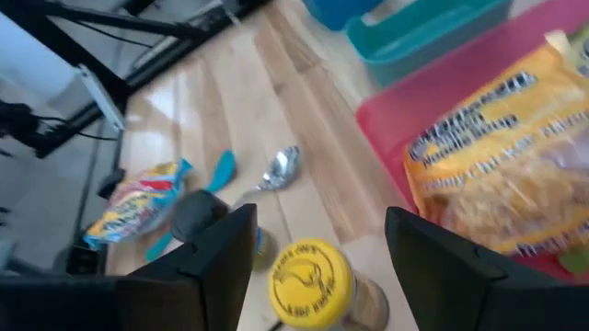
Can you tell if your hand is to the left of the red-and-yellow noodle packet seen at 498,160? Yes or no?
yes

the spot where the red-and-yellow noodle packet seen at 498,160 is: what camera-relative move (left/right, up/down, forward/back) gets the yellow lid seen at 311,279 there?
11.8 cm right, 6.4 cm up and 2.7 cm forward

